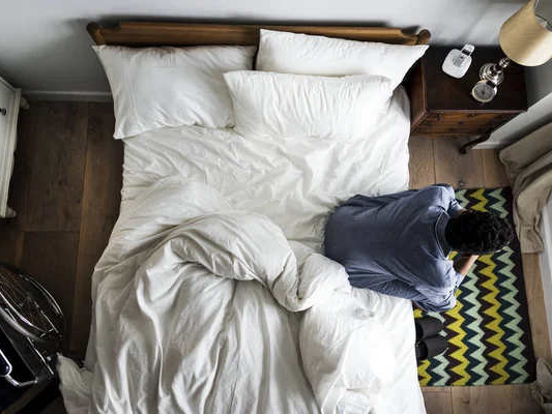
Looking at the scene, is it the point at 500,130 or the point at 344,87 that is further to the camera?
the point at 500,130

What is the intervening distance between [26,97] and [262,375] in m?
1.93

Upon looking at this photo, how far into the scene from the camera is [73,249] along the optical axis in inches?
81.7

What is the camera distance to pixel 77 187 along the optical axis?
2.13 meters

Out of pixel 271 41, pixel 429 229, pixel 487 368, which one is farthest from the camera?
pixel 487 368

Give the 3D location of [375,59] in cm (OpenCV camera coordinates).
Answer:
(43, -64, 174)

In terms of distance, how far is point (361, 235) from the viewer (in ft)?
5.00

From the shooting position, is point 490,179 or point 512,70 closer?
point 512,70

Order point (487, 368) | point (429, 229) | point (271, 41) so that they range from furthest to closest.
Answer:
1. point (487, 368)
2. point (271, 41)
3. point (429, 229)

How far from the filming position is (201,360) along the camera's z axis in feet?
4.49

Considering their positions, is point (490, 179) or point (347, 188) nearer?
point (347, 188)

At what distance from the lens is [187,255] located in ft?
4.81

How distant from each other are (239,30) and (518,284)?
1965 mm

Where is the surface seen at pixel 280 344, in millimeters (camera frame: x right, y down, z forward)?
(15, 496, 1450)

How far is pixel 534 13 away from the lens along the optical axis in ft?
4.83

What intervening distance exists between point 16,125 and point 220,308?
4.93ft

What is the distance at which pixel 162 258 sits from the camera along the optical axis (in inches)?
57.2

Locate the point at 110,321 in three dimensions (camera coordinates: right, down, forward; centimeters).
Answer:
(-61, 42, 149)

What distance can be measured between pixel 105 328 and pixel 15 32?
4.33 ft

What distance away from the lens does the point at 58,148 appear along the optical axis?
216 centimetres

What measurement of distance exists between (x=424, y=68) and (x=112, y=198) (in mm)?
1682

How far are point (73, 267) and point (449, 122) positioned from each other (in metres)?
2.02

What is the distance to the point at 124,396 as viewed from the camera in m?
1.36
